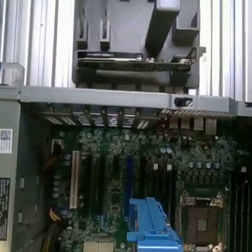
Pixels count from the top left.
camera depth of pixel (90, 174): 46.0 centimeters
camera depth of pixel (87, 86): 49.7 centimeters
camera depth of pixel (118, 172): 46.2 centimeters
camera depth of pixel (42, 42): 50.1 centimeters
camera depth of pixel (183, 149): 47.1 centimeters
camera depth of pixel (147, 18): 51.1 centimeters
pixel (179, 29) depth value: 47.7 centimeters
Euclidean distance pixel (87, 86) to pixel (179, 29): 16.8 centimeters
